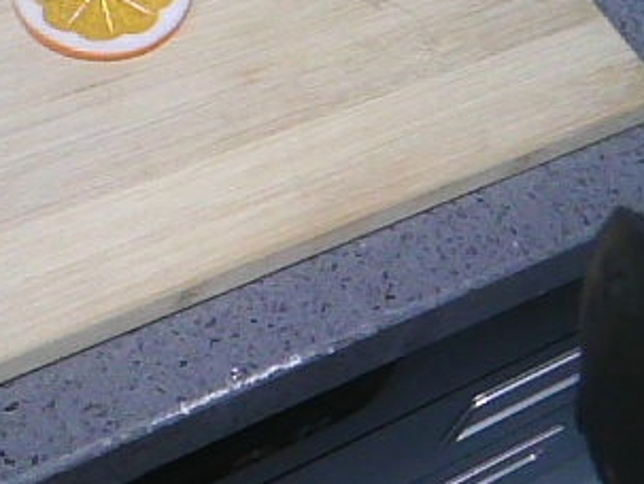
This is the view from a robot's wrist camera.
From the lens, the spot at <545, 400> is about 67 cm away.
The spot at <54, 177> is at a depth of 30 cm.
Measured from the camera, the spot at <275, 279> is 31 cm away.
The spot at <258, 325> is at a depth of 30 cm.
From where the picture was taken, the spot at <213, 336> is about 30 cm away.
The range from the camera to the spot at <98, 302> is 29 cm.
